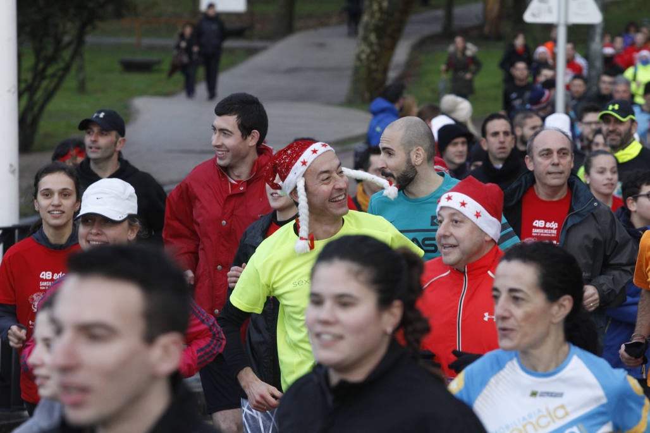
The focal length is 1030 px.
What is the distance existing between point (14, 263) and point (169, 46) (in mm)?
32862

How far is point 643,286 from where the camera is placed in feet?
19.8

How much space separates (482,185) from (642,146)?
18.4 ft

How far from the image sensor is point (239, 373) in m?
5.34

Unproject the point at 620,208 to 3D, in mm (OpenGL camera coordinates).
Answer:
(2209, 57, -7676)

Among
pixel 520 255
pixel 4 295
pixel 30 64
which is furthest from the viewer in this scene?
pixel 30 64

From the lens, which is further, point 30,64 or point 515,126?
point 30,64

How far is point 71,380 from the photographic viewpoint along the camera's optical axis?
259 centimetres

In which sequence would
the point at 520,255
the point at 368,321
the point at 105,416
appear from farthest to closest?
the point at 520,255 > the point at 368,321 > the point at 105,416

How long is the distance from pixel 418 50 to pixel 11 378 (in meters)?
30.1

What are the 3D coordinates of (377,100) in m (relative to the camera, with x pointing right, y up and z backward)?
(0.68, 1.51, -13.30)

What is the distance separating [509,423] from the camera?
3.80 meters

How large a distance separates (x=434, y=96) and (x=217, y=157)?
20340 mm

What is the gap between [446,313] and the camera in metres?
4.84

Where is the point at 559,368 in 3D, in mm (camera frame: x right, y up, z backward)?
(880, -570, -3855)

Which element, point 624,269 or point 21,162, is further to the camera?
point 21,162

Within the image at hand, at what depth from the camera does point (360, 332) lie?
3232 millimetres

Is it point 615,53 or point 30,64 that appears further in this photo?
point 615,53

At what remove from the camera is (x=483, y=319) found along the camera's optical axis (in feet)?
15.7

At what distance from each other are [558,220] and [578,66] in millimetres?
16218

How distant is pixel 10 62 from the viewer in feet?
25.9

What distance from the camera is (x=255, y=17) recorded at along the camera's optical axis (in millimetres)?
45375

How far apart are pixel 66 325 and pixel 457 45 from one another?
2066 cm
